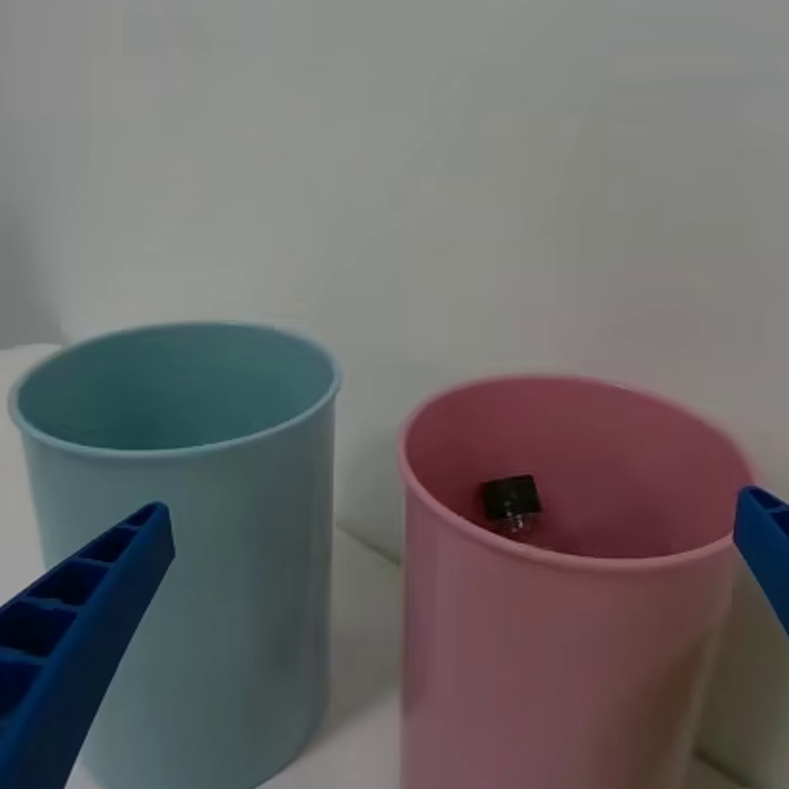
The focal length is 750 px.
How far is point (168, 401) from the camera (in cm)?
45.8
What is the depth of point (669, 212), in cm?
38.5
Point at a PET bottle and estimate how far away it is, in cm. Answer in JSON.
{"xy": [507, 498], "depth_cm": 42.4}
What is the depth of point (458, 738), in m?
0.326
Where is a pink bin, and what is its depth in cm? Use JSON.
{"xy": [555, 719], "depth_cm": 30.0}
